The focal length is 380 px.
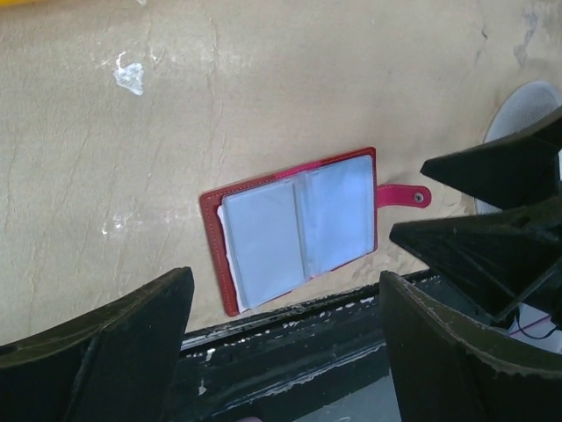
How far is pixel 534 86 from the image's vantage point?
436mm

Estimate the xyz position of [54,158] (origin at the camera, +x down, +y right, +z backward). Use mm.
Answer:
(-29, -125, -216)

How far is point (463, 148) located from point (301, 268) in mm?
233

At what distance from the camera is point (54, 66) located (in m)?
0.204

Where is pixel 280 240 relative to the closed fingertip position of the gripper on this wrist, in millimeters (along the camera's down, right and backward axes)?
(-2, -1, -149)

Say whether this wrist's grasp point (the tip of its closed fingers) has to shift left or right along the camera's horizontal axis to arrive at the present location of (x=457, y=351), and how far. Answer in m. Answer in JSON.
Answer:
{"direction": "right", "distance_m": 0.034}

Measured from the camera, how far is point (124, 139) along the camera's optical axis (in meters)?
0.231

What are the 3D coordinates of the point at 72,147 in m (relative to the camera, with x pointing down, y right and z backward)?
(-0.036, -0.116, -0.218)

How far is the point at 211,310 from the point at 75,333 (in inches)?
8.52

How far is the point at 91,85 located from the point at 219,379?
23.5cm

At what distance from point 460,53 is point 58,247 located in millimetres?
378

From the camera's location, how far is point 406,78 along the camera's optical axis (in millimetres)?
331

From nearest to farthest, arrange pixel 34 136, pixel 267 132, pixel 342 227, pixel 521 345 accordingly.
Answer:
pixel 521 345, pixel 34 136, pixel 267 132, pixel 342 227

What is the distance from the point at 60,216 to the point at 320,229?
185mm

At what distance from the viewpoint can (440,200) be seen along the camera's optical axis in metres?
0.406

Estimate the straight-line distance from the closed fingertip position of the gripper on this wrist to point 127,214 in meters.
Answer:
0.138

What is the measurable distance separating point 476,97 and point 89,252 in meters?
0.388

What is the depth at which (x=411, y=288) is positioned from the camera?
0.115 meters

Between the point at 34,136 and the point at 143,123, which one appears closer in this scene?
the point at 34,136

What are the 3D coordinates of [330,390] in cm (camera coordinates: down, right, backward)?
(18.5, 5.2, -38.4)

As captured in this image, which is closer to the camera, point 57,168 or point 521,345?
point 521,345

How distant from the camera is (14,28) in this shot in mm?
192

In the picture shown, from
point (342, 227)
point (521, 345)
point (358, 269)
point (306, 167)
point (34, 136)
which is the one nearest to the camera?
point (521, 345)

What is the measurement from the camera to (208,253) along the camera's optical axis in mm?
279

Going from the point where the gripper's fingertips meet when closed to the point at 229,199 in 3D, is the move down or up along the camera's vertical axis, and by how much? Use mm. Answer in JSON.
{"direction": "up", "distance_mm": 34}

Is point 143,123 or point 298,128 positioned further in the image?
point 298,128

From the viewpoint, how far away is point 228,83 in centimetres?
25.3
